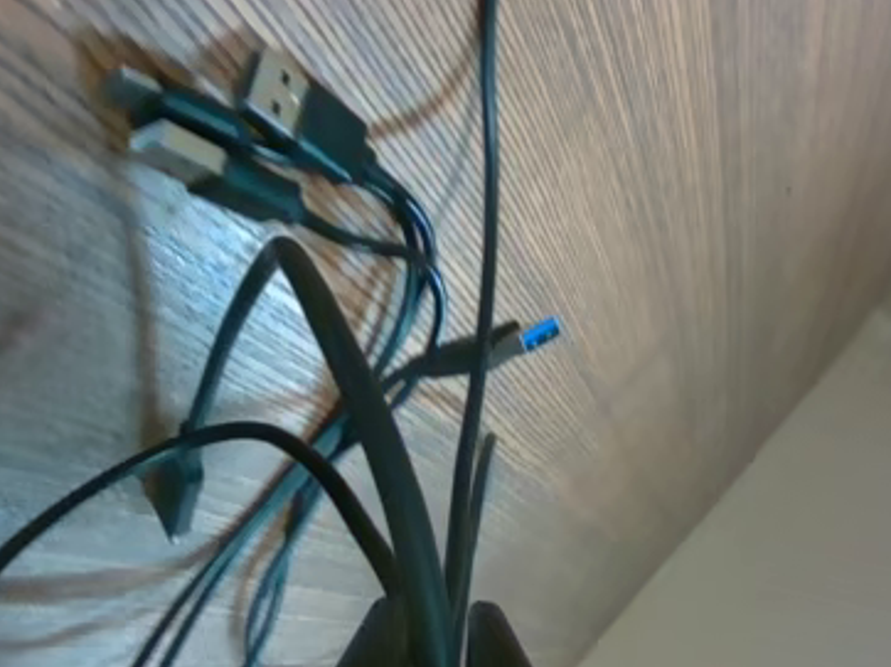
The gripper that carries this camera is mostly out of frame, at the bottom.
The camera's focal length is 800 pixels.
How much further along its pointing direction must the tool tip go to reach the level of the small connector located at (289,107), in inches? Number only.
3.4
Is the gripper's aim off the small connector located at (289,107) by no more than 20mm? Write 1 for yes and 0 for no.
0
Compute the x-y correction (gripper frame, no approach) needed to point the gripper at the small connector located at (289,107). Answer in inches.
left: 1.1 / up: 1.9
